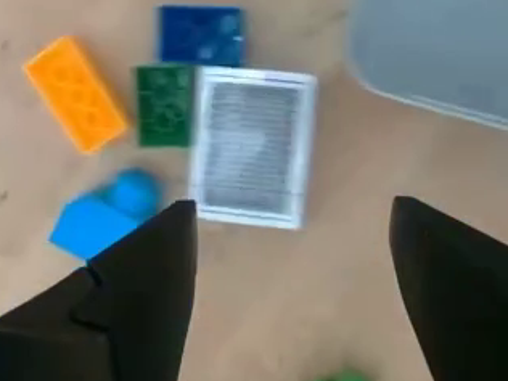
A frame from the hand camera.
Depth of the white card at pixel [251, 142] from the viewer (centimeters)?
Close to 30.0 centimeters.
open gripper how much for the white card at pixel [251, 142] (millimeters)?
It measures about 68 millimeters.
